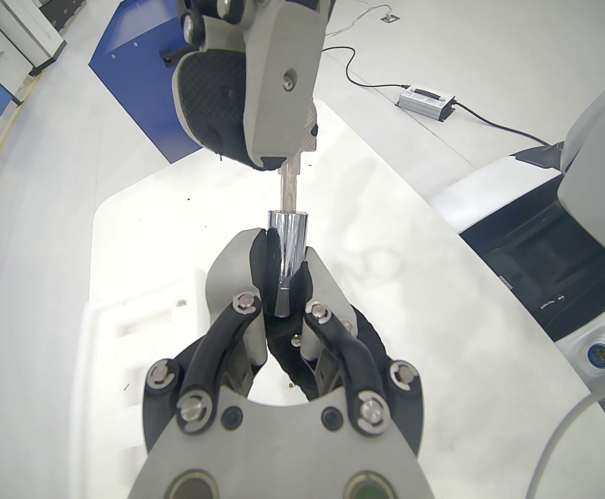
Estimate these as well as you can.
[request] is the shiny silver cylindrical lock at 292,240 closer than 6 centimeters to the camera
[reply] no
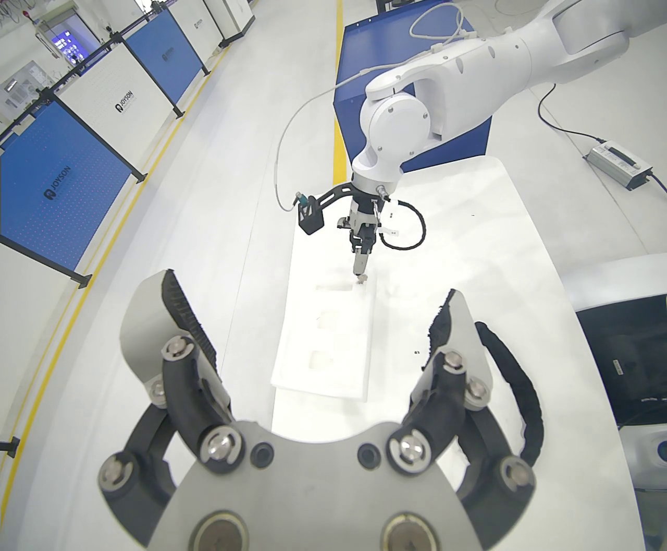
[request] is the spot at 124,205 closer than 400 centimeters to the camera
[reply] yes
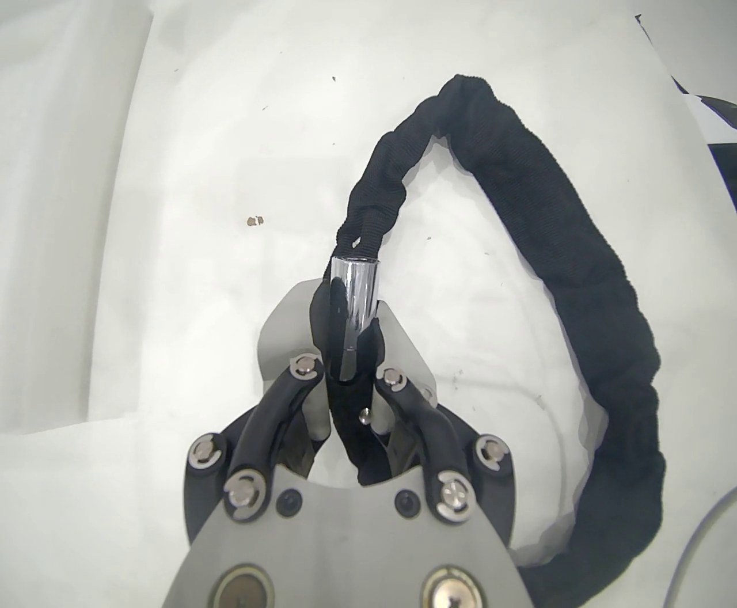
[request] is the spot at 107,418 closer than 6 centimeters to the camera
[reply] no
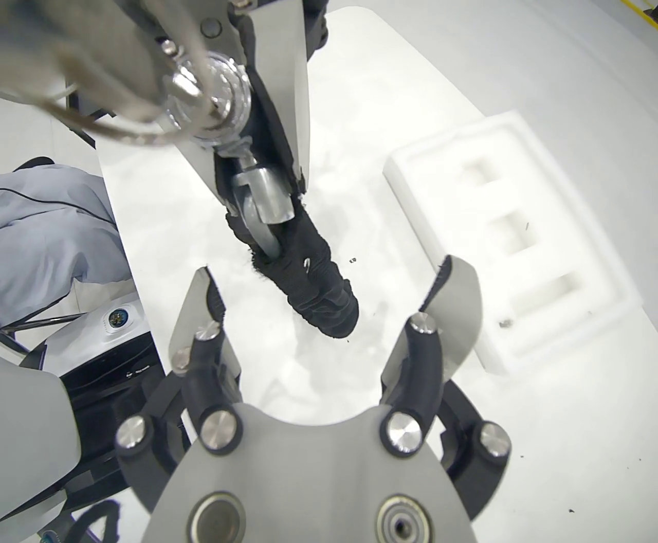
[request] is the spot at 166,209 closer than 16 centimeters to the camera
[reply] no
